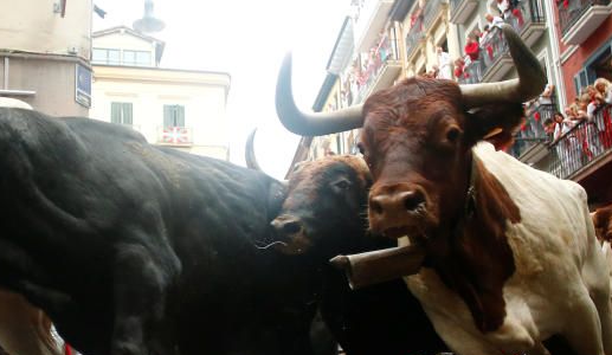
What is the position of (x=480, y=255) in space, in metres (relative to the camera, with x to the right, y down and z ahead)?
(0.91, 0.41, 5.10)

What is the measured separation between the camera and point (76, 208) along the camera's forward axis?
4693 millimetres

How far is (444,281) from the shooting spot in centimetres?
522

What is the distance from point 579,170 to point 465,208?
65.6ft

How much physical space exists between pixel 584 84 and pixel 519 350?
23.8 meters

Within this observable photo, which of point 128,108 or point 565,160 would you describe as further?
point 128,108

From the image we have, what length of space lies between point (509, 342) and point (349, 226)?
164 cm

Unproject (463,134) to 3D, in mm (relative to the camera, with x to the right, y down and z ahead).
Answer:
(822, -227, 5085)

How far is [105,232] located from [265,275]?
1.65 m

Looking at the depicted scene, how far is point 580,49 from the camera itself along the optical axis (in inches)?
1095

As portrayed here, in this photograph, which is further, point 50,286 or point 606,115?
point 606,115

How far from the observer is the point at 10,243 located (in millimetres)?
4626

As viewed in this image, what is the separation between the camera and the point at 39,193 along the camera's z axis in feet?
15.2

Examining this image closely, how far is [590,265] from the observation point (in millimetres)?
6295

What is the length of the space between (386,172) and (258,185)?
5.60 feet

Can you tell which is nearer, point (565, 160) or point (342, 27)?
point (565, 160)

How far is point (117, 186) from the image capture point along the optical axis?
485 cm

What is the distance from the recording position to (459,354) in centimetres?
521

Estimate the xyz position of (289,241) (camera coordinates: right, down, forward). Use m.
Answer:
(-0.10, 0.38, 5.61)

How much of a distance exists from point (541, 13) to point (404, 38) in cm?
1566

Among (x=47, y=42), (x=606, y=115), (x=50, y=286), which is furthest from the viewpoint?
(x=606, y=115)

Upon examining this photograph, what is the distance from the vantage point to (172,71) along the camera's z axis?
5856cm

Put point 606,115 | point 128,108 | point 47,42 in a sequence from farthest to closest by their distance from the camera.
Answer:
point 128,108
point 606,115
point 47,42
